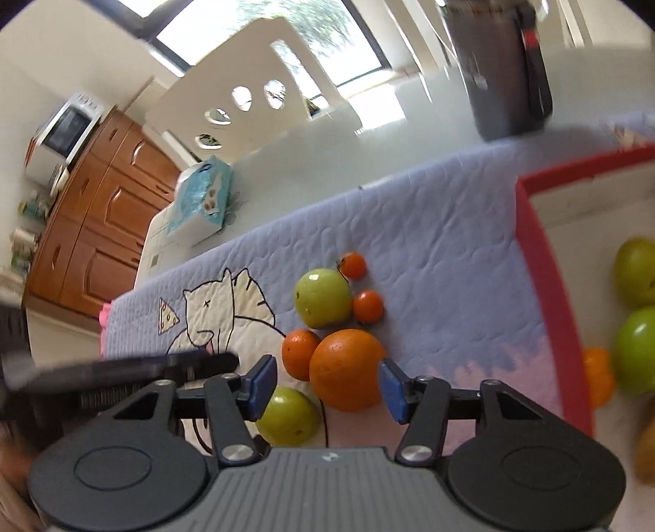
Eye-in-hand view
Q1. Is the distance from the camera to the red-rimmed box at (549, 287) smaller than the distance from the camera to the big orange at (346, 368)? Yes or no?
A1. yes

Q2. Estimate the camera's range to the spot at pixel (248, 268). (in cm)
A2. 31.9 centimeters

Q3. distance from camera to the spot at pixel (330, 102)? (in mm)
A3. 451 millimeters

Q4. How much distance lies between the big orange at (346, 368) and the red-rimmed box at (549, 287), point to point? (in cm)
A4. 13.1 centimeters

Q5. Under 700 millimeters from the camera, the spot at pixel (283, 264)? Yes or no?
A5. yes

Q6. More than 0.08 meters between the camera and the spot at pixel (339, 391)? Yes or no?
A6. yes

